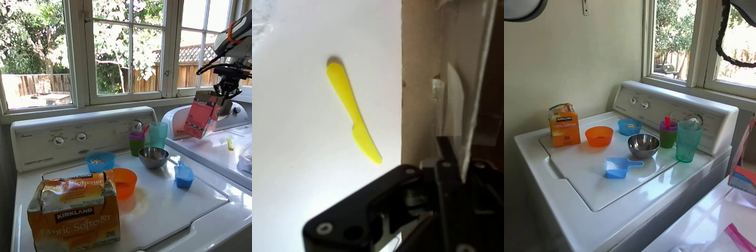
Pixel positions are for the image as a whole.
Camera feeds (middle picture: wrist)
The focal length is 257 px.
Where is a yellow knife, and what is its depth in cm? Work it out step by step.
Location: (352, 112)
Edges: (330, 58), (372, 161)
Size in the image = √((372 - 330)² + (161 - 58)²) = 111 px
Actual size ≈ 17.0 cm
Depth = focal length · actual size / size in the image = 257 · 17.0 / 111 = 39.4 cm
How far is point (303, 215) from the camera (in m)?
0.430
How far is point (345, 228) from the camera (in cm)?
8.6
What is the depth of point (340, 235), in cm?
8.4
